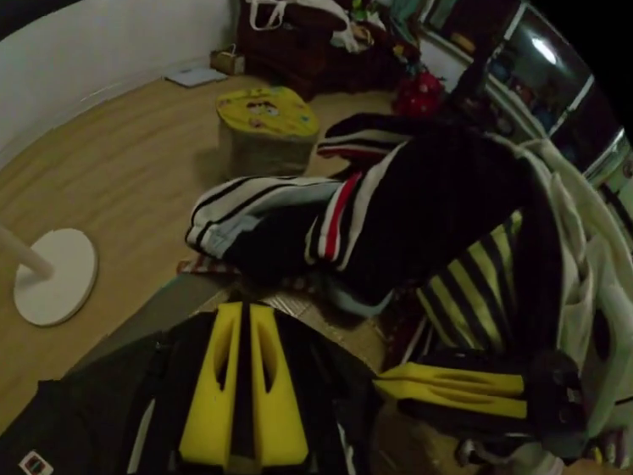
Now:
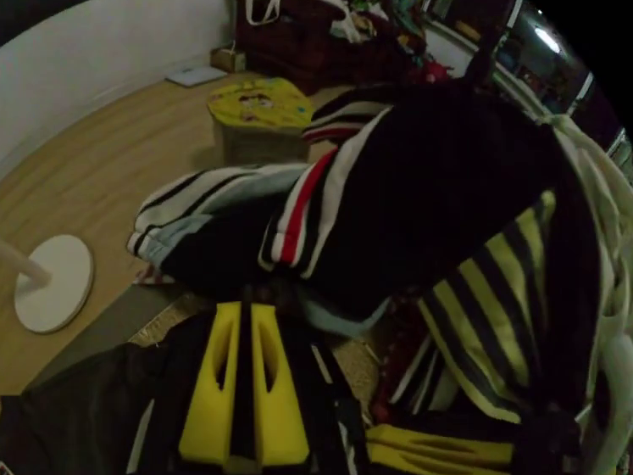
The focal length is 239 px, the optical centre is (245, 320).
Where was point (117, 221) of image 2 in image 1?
[121, 217]
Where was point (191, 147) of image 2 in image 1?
[198, 145]
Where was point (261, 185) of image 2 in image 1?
[299, 195]
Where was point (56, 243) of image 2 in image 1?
[58, 235]
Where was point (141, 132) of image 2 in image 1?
[147, 127]
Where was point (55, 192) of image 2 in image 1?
[57, 184]
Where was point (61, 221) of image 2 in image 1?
[62, 214]
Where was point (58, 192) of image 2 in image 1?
[59, 185]
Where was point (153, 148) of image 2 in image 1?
[160, 144]
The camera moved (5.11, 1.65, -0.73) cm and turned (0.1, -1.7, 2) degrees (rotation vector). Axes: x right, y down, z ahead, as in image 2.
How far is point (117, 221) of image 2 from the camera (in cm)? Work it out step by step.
Match in image 1: (121, 217)
Lens distortion: too large to triangulate
Depth ≈ 110.1 cm
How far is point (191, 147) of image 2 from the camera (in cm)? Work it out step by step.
Match in image 1: (198, 145)
Lens distortion: too large to triangulate
Depth ≈ 125.8 cm
